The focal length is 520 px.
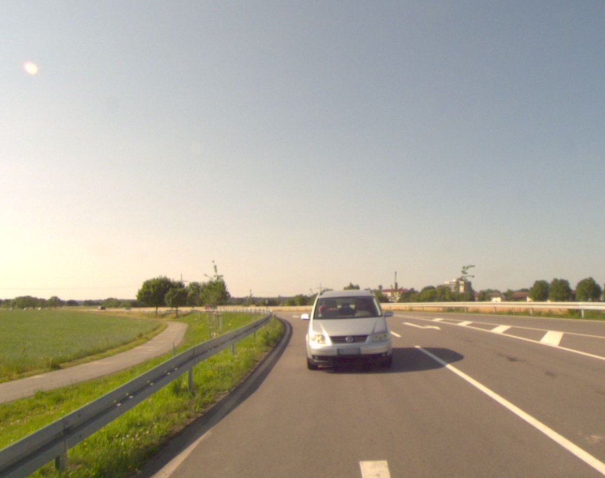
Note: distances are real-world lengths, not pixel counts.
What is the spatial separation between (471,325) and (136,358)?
18.4m

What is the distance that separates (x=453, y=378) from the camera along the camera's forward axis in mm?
9233

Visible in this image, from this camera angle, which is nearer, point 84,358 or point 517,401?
point 517,401

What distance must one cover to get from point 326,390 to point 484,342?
7.83 m

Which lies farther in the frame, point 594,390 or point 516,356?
point 516,356

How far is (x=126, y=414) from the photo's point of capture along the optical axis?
5894 mm

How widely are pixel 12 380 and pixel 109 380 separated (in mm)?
3978

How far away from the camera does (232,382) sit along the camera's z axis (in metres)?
9.78

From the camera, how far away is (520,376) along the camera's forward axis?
9090mm

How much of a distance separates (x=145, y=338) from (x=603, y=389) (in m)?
46.4

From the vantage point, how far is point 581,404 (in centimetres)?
664

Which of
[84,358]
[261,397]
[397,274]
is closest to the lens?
[261,397]

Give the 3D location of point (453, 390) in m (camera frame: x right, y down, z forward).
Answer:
(2.54, 2.50, 8.09)

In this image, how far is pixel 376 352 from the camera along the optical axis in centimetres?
1016

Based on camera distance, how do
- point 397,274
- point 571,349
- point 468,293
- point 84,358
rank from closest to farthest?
point 571,349 → point 84,358 → point 468,293 → point 397,274

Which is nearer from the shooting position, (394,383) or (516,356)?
(394,383)

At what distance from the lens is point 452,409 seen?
6834mm

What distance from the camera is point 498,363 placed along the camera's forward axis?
35.4 feet

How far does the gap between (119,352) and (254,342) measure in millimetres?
20855

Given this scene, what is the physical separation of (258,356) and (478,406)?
773cm

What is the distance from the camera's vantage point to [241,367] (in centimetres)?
1123

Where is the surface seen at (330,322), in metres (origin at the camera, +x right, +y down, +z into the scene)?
(0.74, 1.98, 12.05)

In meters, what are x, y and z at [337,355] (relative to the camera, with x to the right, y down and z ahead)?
(0.73, 2.23, 9.67)
